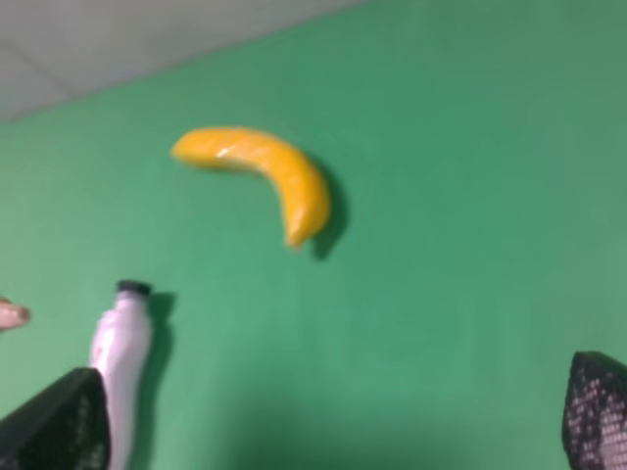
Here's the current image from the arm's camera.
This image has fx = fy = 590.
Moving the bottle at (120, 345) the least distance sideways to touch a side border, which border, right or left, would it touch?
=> left
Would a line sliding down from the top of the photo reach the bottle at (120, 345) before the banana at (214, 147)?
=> no
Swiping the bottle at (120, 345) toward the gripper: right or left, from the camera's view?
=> right
